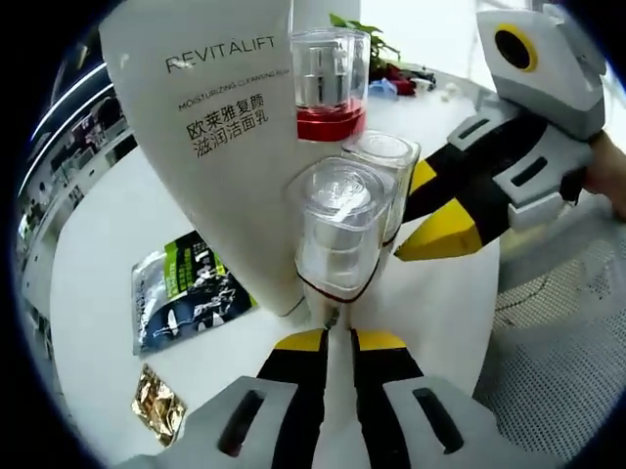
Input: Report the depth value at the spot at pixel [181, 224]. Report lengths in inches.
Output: 8.3 inches or so.
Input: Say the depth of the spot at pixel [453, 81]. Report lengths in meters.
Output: The camera is 1.018 meters from the spot at pixel [453, 81].
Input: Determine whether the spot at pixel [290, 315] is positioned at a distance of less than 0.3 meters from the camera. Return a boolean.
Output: True
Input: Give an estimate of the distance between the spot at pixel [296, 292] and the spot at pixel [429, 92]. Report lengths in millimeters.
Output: Around 1241 millimeters.
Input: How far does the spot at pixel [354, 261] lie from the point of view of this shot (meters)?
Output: It's 0.060 meters away.
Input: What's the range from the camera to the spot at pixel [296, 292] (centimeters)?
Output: The spot at pixel [296, 292] sits about 11.4 centimeters away.
